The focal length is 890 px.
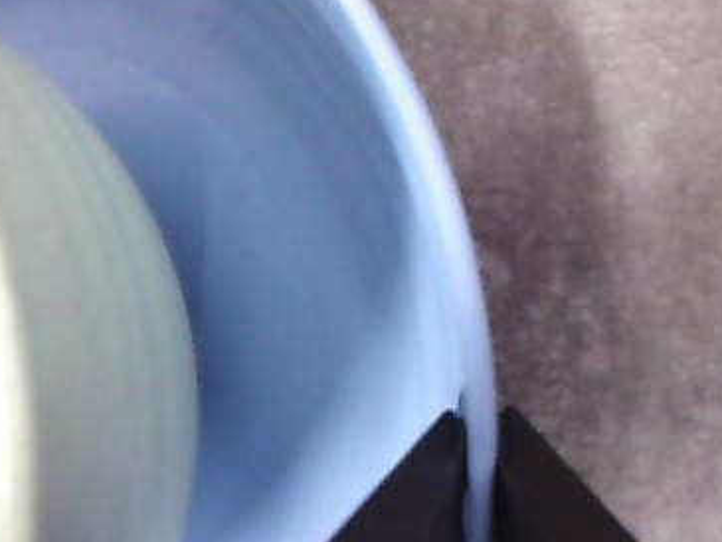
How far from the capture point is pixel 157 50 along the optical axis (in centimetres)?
16.0

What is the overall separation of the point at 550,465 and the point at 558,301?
37 millimetres

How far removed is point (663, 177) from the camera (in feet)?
0.414

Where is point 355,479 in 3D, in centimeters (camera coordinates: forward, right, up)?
(14.5, -0.1, -3.3)

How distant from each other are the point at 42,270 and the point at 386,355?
0.058 metres

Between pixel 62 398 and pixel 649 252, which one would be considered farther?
pixel 649 252

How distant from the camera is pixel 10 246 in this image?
96 mm

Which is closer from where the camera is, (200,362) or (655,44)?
(655,44)

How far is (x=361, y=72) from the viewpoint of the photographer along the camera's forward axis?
0.430 ft

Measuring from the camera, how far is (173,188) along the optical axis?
162 millimetres

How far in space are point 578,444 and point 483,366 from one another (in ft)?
0.109

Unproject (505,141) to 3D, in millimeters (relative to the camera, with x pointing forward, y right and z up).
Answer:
(138, 23, 20)

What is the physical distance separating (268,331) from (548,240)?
5.1 cm

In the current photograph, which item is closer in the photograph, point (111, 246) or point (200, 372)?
point (111, 246)

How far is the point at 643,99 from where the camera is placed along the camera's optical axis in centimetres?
12.8

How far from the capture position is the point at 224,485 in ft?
0.522

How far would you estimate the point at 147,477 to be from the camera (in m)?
0.110
